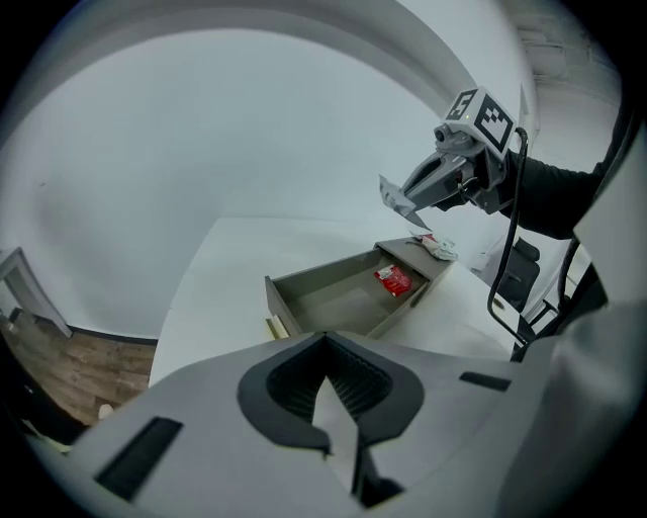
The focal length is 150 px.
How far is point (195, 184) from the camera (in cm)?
32.8
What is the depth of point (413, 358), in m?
0.059
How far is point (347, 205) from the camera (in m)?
0.544
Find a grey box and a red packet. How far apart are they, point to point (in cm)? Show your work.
Grey box: pixel (322, 275), depth ≈ 21.5 cm
Red packet: pixel (392, 278), depth ≈ 26.1 cm
Gap in the image plane ≈ 12.6 cm
Depth gap = 26.1 - 21.5 = 4.6 cm
Straight-line distance = √(gap in the image plane² + depth gap²) = √(12.6² + 4.6²) = 13.4 cm
